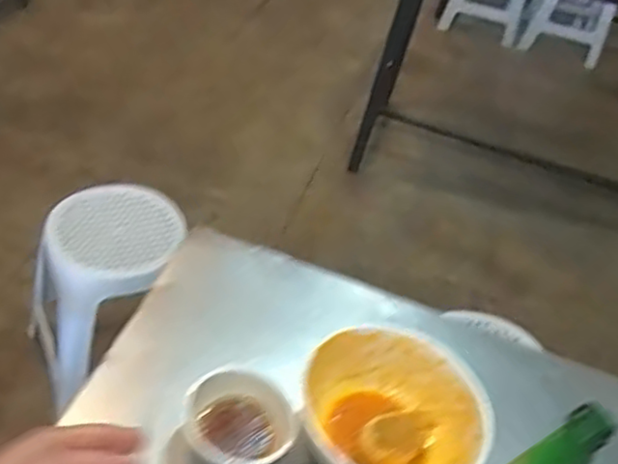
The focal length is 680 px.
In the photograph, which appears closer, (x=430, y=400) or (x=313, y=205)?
(x=430, y=400)

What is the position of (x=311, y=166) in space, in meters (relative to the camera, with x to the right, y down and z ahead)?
(0.005, -0.225, 2.388)

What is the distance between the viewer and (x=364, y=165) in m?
2.404

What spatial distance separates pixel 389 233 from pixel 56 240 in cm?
115.1

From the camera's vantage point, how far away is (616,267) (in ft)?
7.240

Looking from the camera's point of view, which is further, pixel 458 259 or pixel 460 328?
pixel 458 259

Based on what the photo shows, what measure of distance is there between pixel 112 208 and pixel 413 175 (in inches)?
49.91

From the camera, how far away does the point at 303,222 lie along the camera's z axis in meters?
2.193

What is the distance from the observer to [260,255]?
2.841 ft

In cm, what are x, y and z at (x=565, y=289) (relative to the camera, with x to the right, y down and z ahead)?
(73.7, 16.8, 206.4)

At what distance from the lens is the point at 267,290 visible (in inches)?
32.69

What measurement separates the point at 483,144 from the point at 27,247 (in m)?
1.686

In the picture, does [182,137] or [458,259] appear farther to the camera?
[182,137]

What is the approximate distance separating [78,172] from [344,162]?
916 mm

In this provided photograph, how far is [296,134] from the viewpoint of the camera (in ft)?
8.202

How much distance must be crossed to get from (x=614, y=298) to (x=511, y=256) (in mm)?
306

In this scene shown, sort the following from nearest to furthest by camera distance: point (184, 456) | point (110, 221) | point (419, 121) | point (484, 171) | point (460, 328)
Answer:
point (184, 456)
point (460, 328)
point (110, 221)
point (484, 171)
point (419, 121)

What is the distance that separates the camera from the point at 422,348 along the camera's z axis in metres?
0.710

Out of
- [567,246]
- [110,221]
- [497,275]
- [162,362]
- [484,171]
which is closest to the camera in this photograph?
[162,362]

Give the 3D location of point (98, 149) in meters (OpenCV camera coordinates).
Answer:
(-0.700, -0.275, 2.221)

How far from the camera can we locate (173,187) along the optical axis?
2.234 meters

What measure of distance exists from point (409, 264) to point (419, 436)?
56.05 inches

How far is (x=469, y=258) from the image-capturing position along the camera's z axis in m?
2.081
